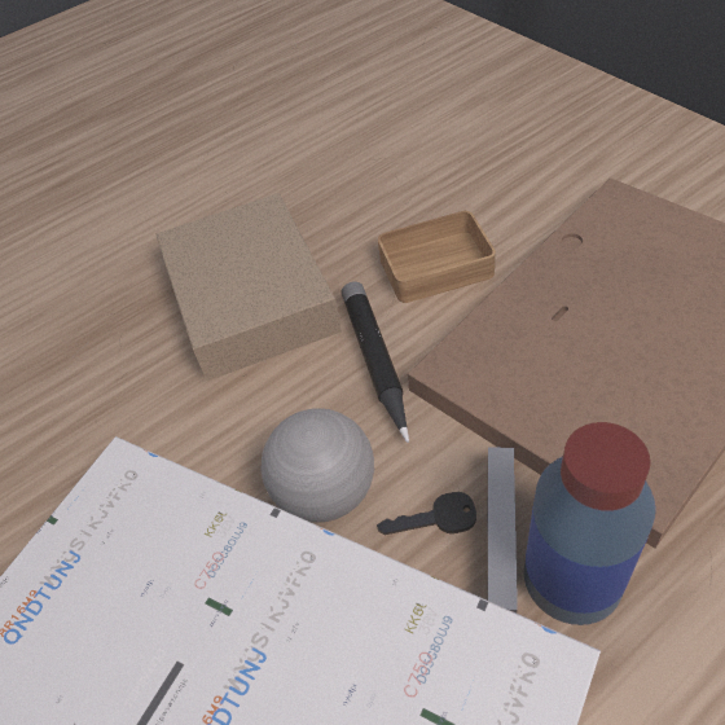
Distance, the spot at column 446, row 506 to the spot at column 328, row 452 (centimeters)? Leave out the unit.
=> 7.4
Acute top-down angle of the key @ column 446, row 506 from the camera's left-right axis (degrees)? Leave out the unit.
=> 10
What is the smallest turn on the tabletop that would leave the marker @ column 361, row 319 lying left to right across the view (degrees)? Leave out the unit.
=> 75
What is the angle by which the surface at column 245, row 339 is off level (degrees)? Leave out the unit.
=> 90
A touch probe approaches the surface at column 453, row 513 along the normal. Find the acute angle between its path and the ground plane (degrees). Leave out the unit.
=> 90
